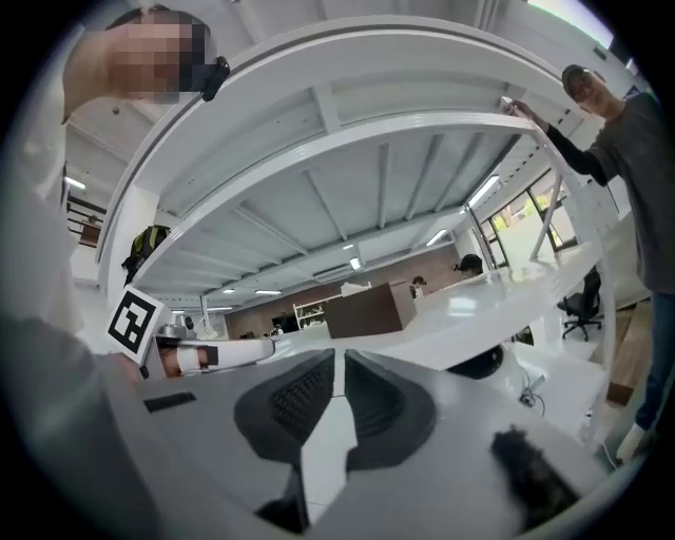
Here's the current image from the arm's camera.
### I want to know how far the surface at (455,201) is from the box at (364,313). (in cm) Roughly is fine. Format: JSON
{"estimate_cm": 85}

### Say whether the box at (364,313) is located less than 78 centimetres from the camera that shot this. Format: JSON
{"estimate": true}

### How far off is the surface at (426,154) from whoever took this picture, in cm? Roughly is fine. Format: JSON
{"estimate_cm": 38}

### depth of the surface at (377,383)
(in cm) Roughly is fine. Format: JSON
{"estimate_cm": 7}

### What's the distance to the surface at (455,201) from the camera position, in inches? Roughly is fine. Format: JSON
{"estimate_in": 29}

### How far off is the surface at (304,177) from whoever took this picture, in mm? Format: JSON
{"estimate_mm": 389}

